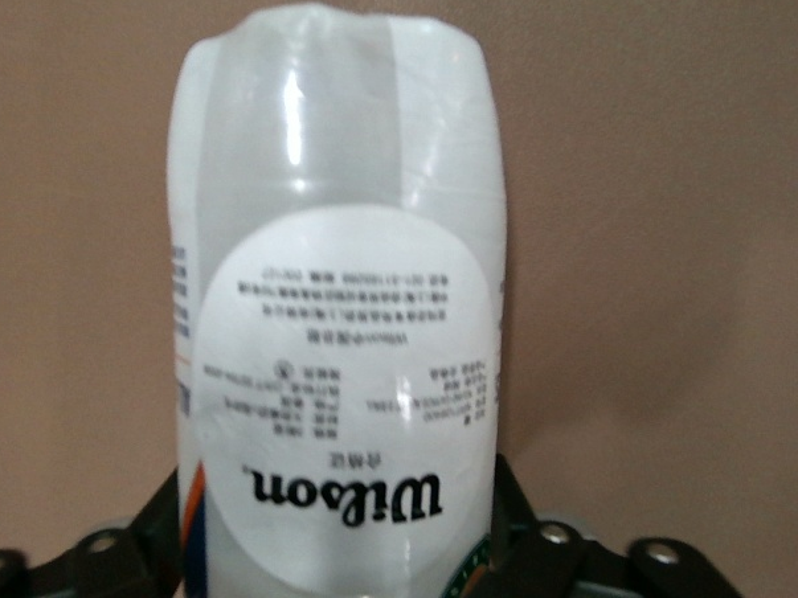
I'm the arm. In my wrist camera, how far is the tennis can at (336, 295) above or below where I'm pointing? Moving 65 mm up aligns it.
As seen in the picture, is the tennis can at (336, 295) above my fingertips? Yes.
